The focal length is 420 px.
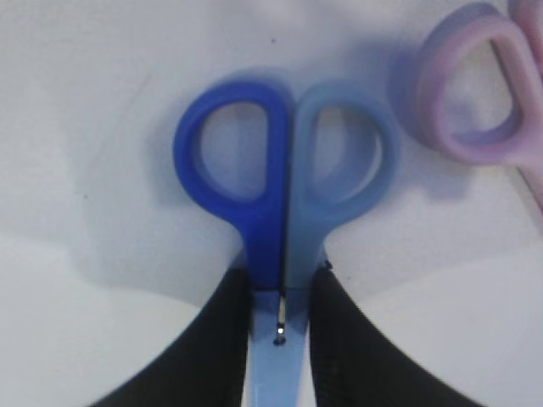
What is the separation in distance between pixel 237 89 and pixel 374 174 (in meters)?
0.041

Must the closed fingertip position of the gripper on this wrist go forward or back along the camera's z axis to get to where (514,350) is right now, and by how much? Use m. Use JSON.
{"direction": "forward", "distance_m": 0.025}

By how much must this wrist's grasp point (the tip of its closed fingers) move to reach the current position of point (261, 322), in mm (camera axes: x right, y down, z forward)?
(-6, 3, 0)

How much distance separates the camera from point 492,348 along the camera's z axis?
0.144 m

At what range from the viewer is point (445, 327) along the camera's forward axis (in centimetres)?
13.9

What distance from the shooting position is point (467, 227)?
12.1 cm

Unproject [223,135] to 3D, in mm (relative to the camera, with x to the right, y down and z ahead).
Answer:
(-12, -13, 101)

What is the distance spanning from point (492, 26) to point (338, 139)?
43 millimetres

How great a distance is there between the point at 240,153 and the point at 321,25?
0.035m

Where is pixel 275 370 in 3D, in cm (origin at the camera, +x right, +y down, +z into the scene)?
(0.1, 5.6, 13.0)

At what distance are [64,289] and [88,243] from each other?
1.9 centimetres

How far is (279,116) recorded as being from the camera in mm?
97

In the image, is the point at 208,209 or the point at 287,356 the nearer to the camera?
the point at 208,209

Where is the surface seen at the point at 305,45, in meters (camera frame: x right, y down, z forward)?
(0.008, -0.033, 0.096)

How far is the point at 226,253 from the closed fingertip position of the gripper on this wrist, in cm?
2.3

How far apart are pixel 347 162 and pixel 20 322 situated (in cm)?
10.9

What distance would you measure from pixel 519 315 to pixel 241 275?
95 millimetres

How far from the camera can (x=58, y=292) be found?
12.4cm

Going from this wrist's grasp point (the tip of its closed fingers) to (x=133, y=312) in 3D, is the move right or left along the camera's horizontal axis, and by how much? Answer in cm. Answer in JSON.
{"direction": "left", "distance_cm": 4.5}

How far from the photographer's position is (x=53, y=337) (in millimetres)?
132

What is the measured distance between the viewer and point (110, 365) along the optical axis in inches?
5.46

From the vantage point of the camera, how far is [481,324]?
5.46 inches

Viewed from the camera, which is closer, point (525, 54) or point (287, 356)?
point (525, 54)

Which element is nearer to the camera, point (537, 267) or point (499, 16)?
point (499, 16)

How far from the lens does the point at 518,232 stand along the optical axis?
123 mm
